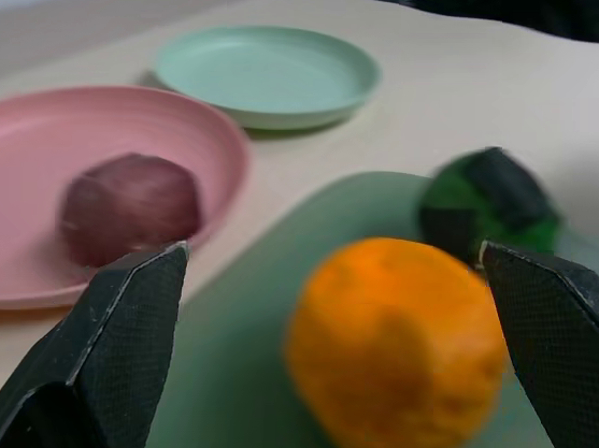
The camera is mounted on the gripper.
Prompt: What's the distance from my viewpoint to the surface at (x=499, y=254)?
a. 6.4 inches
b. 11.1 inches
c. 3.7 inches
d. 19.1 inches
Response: c

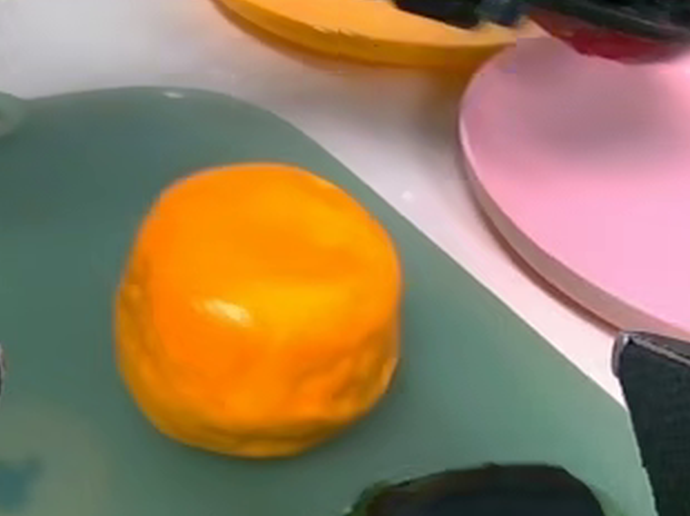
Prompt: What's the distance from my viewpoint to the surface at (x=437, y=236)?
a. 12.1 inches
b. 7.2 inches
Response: a

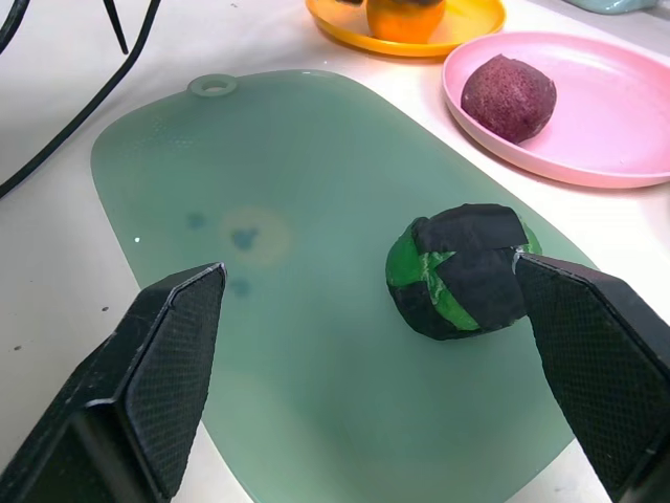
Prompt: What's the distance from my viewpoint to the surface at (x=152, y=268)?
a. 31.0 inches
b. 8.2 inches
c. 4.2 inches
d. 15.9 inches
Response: b

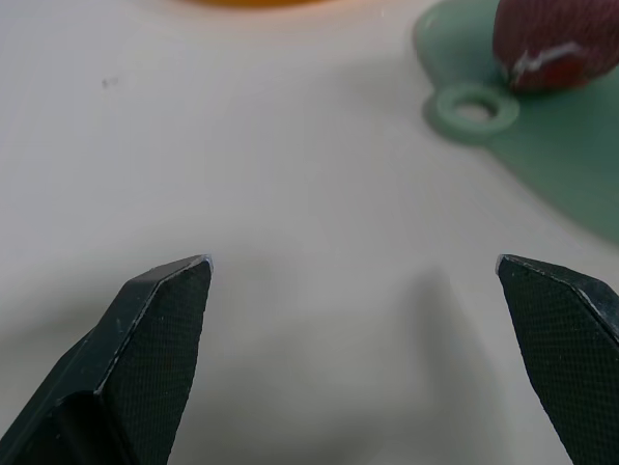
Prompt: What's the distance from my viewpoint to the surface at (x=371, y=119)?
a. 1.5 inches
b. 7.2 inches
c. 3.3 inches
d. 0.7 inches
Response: b

